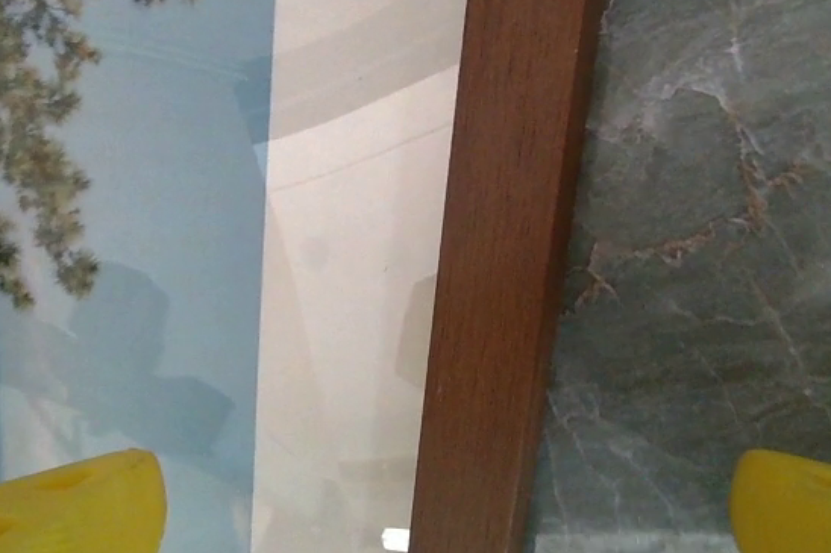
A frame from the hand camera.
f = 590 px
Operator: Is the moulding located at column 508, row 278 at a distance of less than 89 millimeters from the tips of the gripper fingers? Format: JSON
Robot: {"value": true}
